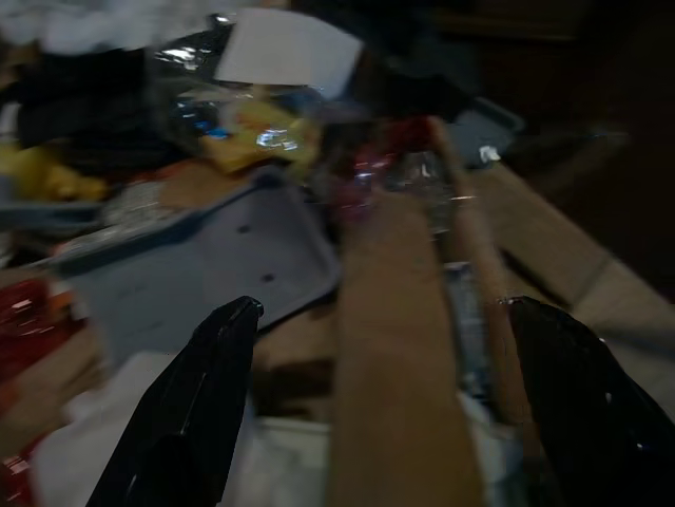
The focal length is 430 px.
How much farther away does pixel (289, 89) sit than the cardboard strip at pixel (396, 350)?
about 5.2 centimetres
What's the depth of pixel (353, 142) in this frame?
about 18.2 centimetres
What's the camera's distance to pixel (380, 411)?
about 11.2 centimetres
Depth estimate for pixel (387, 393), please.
about 11.5 centimetres
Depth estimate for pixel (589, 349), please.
about 8.2 centimetres
